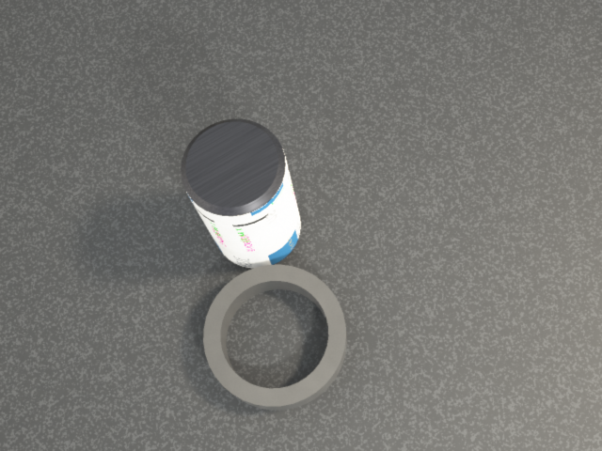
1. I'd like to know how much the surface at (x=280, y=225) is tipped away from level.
90°
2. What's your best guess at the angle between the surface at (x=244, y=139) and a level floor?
0°
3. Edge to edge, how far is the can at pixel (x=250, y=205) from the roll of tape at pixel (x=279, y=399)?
0.5 cm
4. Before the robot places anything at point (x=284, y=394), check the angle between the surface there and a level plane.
0°
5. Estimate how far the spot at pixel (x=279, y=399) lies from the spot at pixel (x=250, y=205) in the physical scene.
14.3 cm
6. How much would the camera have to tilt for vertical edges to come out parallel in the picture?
70°
